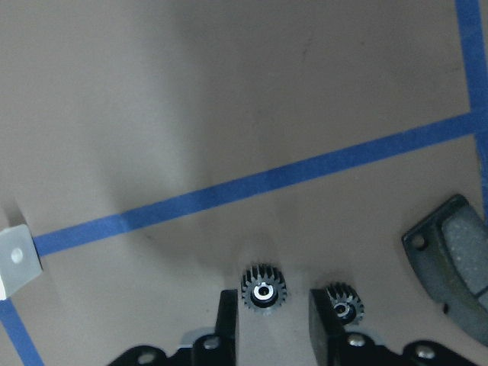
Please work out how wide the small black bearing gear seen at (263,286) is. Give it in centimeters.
2.1 centimeters
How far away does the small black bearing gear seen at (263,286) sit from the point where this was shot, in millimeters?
169 millimeters
